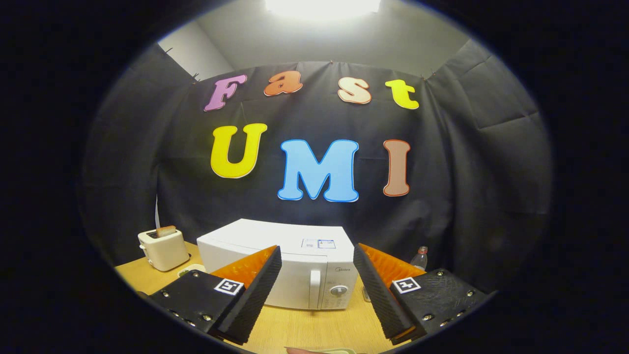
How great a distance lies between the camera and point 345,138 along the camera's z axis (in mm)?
682

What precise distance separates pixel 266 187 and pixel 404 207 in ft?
2.058

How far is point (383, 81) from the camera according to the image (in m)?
0.738

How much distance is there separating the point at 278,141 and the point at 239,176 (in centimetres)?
25.4

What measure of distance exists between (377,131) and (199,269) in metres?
1.050

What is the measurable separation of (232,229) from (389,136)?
78.0cm

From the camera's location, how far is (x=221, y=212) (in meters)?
0.667

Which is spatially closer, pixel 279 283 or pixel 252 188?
pixel 279 283

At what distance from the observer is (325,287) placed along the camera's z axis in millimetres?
292

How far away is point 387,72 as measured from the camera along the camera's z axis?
753mm

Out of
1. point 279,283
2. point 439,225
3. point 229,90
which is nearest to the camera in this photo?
point 279,283

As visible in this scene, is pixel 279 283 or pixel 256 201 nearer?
pixel 279 283

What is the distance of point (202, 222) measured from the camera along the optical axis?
26.07 inches

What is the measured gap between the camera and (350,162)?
2.186ft

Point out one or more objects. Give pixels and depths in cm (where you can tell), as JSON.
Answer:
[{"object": "shut microwave", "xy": [296, 279], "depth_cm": 30.3}, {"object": "table", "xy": [294, 327]}]

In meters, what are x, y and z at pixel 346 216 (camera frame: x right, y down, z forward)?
(0.117, 0.160, 0.656)

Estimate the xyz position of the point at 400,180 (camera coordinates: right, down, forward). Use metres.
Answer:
(0.370, -0.017, 0.663)

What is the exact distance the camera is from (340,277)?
288 mm
